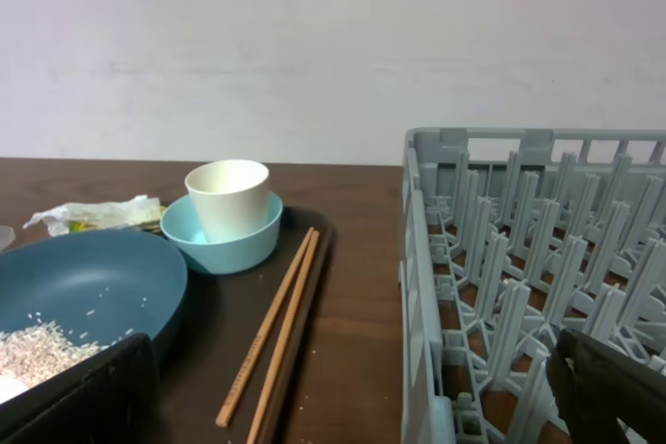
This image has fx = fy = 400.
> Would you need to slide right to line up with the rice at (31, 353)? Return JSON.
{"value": false}
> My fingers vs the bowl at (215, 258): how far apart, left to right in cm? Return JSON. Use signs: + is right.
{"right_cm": -12.2}
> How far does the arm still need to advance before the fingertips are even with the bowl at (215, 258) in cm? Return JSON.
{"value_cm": 24.7}
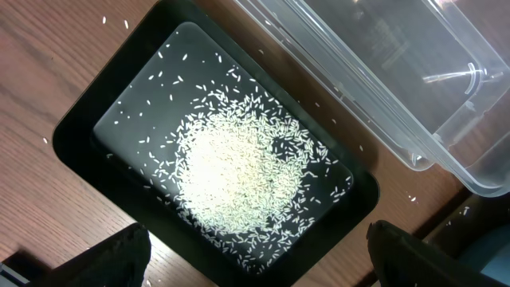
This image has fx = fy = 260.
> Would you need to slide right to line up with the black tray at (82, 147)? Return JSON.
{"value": false}
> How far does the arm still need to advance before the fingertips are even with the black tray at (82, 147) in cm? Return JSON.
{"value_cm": 16.3}
